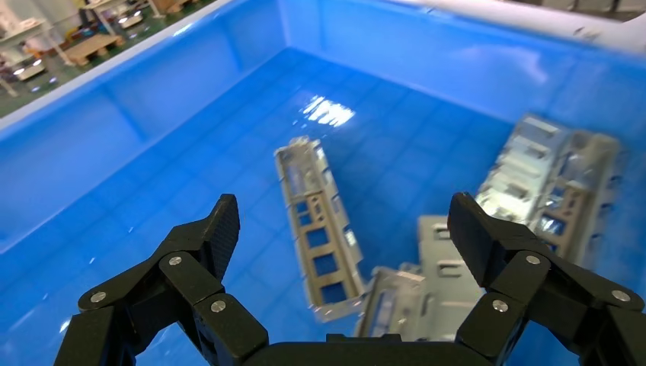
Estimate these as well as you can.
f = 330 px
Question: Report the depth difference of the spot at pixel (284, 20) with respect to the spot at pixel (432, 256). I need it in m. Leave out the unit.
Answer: 0.179

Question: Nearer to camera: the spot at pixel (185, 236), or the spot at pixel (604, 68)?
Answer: spot at pixel (185, 236)

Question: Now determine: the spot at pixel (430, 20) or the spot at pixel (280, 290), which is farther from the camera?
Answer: spot at pixel (430, 20)

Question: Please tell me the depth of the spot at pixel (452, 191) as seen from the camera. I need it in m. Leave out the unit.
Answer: 0.245

